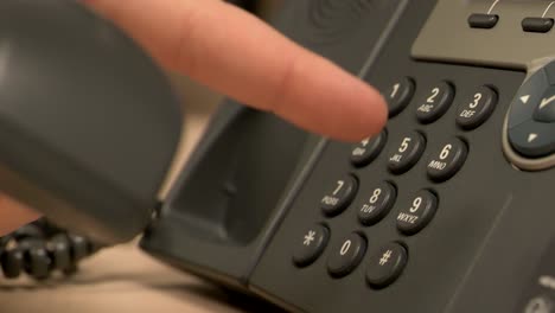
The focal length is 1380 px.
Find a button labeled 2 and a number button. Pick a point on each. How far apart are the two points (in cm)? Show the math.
Button labeled 2: pixel (435, 102), depth ~ 36.0 cm
Number button: pixel (418, 212), depth ~ 33.8 cm
Offset across the image ~ 2.9 cm
Depth offset = 36.0 - 33.8 = 2.2 cm
Total distance = sqrt(offset across the image**2 + depth offset**2) = sqrt(2.9**2 + 2.2**2) = 3.6 cm
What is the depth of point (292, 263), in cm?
37.1
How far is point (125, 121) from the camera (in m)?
0.294
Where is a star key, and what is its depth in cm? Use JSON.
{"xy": [310, 244], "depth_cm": 36.6}
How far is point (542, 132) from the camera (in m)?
0.321
